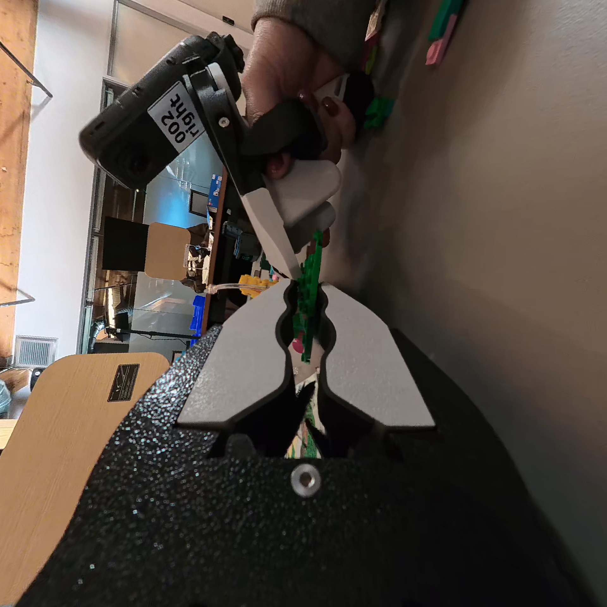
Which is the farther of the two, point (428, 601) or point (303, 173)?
point (303, 173)

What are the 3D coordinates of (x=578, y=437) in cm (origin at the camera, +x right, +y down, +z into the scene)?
(6.5, 3.2, 6.0)

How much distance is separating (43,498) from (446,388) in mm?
603

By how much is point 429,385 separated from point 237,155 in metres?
0.139

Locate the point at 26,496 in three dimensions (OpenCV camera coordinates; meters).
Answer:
(-0.420, 0.293, 0.386)

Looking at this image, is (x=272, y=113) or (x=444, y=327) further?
(x=272, y=113)

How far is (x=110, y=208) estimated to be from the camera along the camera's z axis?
3.431 metres

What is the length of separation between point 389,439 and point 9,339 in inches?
186.32

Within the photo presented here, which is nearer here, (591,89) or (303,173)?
(591,89)

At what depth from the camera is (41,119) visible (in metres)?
2.971

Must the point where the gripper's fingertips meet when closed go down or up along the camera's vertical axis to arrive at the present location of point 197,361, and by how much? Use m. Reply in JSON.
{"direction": "down", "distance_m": 0.027}

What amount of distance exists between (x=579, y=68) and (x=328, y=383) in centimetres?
11.1

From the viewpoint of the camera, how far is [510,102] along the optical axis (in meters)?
0.086

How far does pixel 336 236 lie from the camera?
0.207 m

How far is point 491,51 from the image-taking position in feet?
0.314

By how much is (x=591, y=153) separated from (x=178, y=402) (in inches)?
4.91

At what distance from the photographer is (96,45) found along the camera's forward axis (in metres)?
3.041

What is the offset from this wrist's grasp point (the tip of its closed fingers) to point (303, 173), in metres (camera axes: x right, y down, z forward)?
(0.000, -0.066, 0.004)

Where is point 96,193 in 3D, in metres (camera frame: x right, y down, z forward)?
(-2.657, -1.417, 3.266)

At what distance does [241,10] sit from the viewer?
3485 millimetres

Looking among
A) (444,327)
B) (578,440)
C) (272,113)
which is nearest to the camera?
(578,440)

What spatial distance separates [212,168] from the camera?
3.677m

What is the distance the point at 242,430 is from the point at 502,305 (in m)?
0.086

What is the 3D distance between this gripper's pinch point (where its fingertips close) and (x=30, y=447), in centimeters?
58.3

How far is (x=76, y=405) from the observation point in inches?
18.01

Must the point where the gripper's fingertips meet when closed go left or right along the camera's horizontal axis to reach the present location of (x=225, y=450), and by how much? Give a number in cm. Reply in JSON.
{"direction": "left", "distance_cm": 1.9}

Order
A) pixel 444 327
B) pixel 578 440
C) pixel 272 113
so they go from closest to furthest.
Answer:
pixel 578 440
pixel 444 327
pixel 272 113
